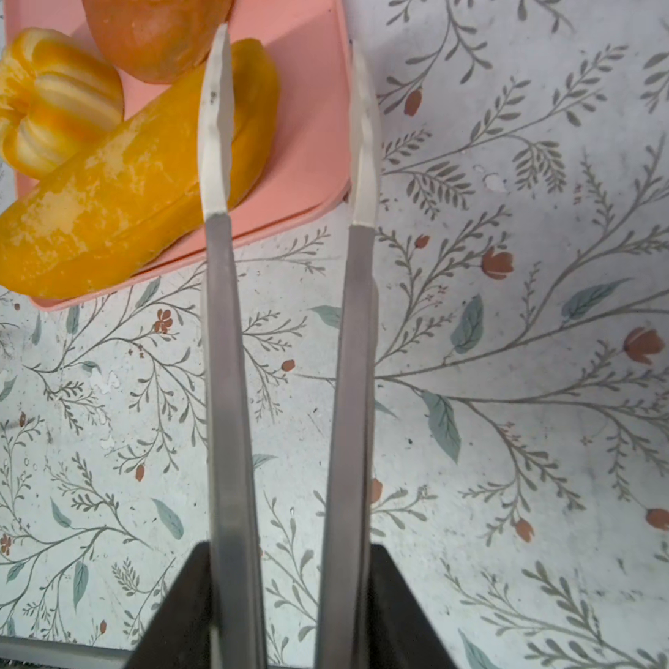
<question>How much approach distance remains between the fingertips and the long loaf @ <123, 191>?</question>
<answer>Approximately 14.7 cm.</answer>
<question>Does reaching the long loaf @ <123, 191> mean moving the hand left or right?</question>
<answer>Left.</answer>
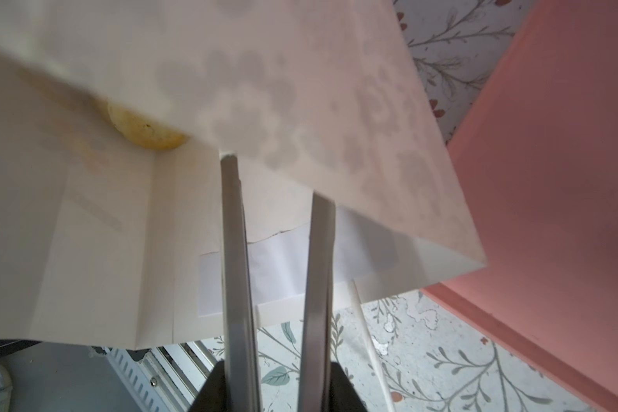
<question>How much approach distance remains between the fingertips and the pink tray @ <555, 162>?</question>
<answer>Approximately 7.9 cm.</answer>
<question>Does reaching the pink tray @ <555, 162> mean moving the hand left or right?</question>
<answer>Right.</answer>
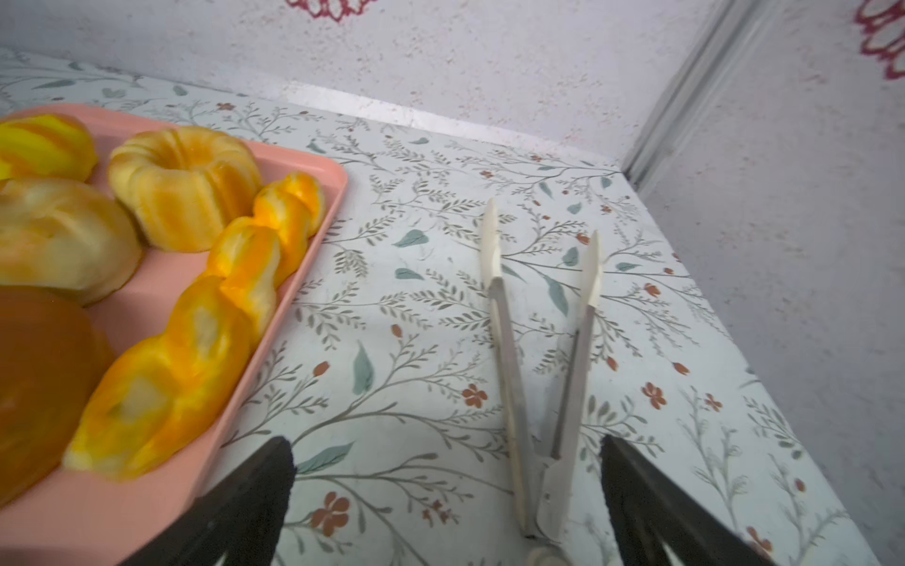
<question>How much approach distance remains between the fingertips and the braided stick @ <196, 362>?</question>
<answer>Approximately 5.3 cm.</answer>
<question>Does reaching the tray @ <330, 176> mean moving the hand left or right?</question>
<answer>Left.</answer>
